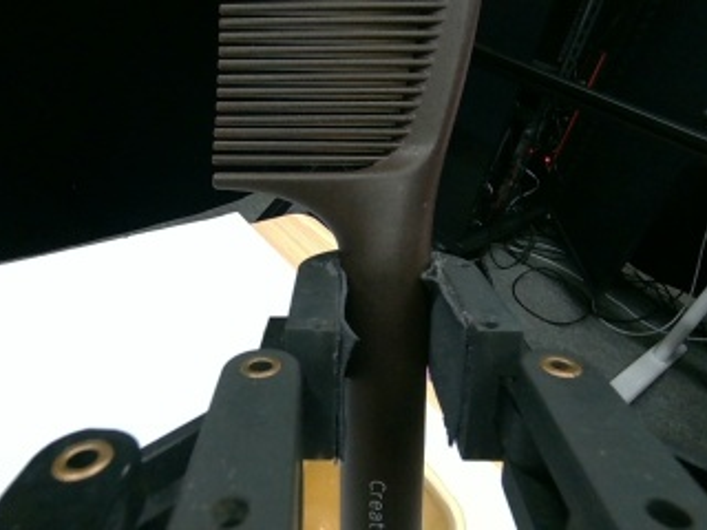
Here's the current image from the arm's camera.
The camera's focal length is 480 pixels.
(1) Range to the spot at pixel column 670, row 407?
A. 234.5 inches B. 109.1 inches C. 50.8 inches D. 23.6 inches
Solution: C.
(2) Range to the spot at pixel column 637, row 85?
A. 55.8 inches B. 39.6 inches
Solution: A.
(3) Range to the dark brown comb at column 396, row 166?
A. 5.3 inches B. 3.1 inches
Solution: B.
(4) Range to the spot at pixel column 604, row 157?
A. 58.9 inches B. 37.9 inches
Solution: A.
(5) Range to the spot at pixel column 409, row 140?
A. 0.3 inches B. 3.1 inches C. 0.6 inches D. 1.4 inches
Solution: B.
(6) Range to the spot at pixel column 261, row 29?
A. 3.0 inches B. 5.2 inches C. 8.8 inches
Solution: A.
